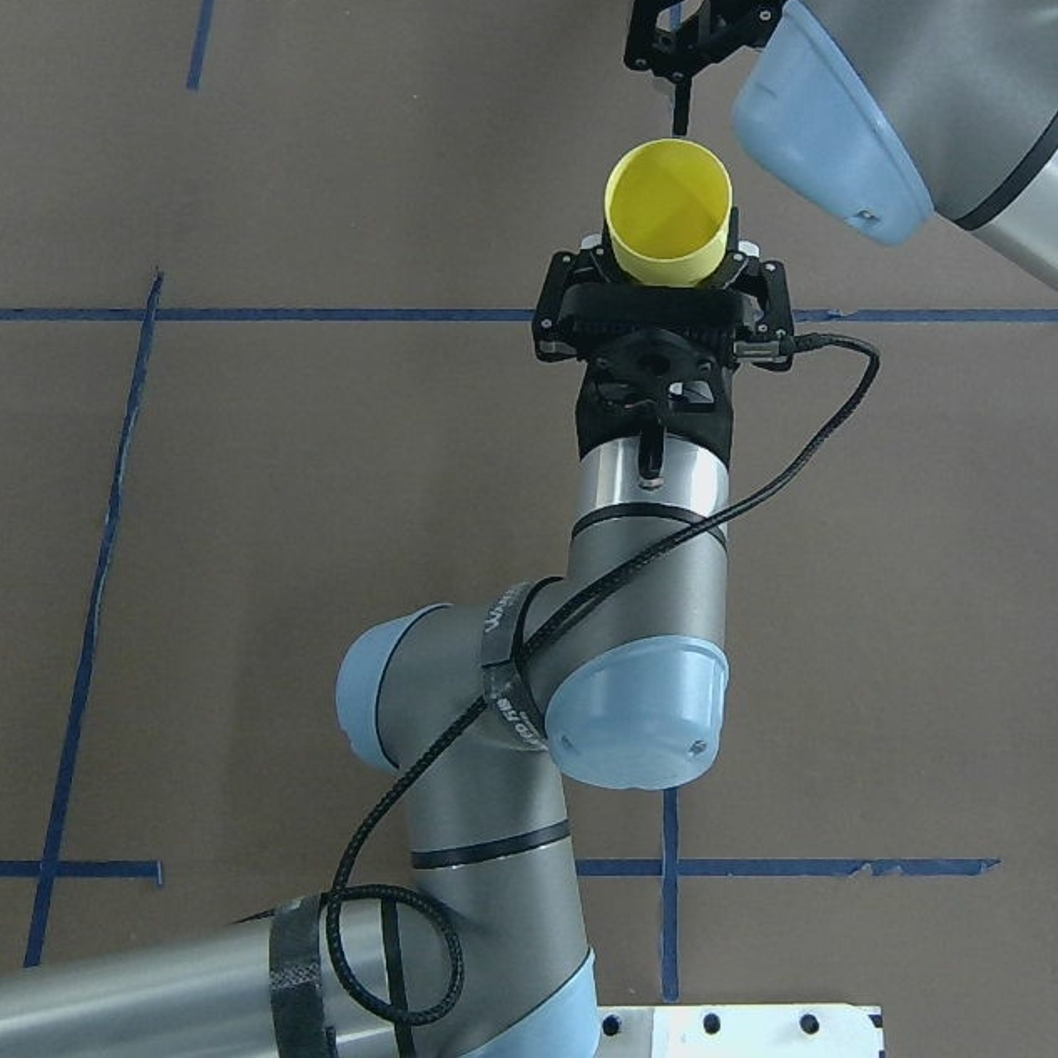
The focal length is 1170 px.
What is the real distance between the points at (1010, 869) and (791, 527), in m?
0.268
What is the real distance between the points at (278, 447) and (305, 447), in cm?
2.0
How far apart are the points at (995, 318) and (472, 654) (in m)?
0.531
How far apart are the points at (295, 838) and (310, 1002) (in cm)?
28.1
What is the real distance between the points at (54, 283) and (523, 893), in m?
0.649
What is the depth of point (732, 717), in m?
0.791
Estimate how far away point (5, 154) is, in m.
0.942
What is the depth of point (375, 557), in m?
0.828
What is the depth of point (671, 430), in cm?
54.9
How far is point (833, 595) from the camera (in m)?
0.822
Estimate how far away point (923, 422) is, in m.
0.866
